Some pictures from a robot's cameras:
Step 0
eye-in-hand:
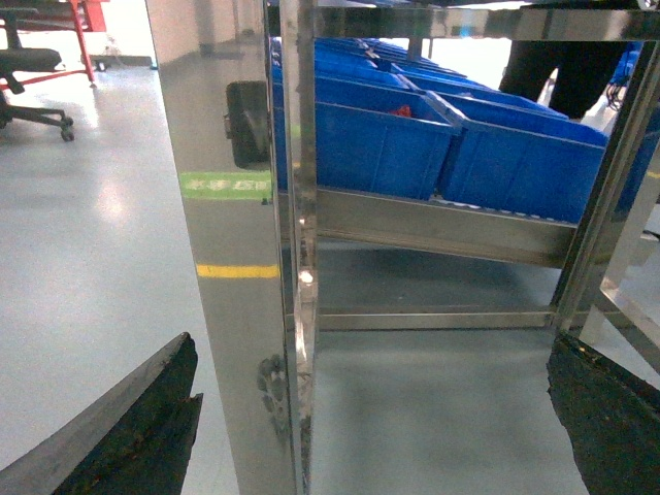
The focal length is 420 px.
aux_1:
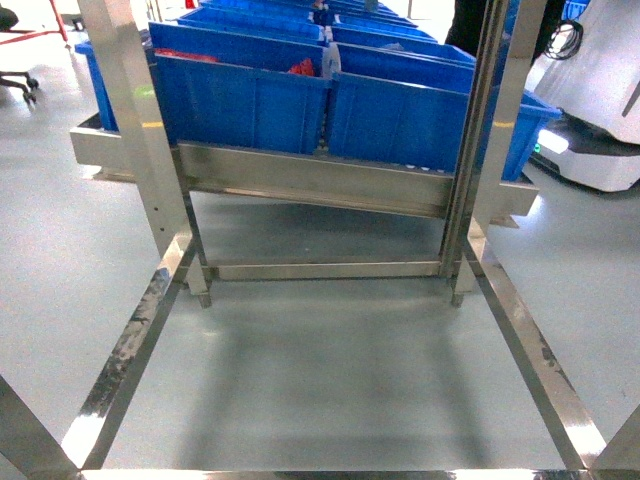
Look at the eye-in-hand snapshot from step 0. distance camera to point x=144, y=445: 3.0 inches.
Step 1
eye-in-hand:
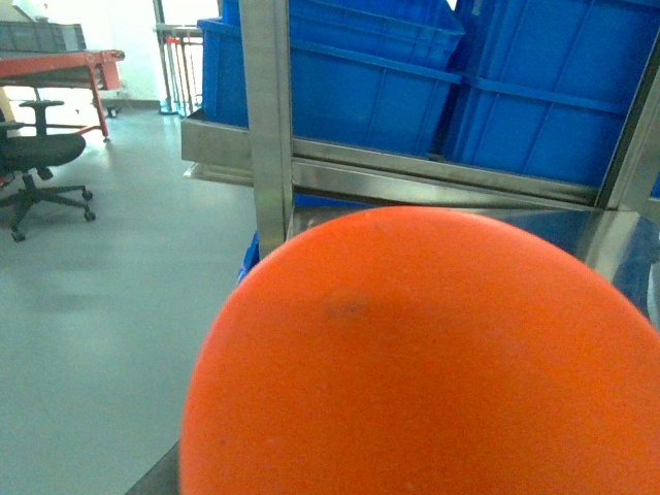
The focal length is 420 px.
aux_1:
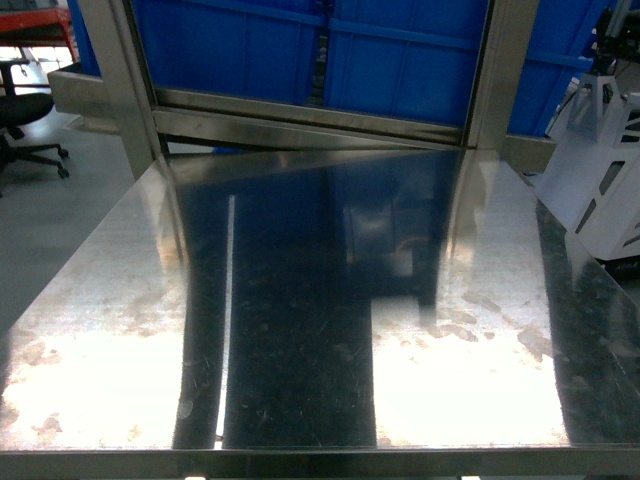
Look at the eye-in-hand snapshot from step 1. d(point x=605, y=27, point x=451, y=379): 33.0 inches.
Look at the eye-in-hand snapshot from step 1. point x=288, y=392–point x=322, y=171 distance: 26.3 inches.
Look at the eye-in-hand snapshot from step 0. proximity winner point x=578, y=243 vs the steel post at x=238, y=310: The steel post at x=238, y=310.
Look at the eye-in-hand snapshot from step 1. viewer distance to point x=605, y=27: 26.5 inches.
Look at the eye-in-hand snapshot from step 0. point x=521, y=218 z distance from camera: 33.5 inches.
